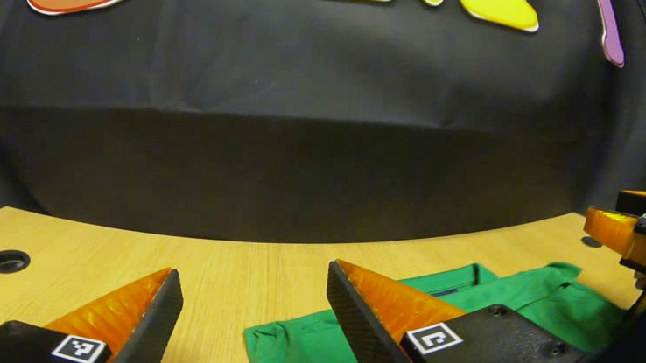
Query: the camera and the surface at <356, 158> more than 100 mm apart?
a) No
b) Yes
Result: b) Yes
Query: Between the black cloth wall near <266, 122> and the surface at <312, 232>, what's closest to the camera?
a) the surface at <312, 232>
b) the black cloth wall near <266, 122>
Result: b) the black cloth wall near <266, 122>
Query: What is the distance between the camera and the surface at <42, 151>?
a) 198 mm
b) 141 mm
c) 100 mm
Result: a) 198 mm
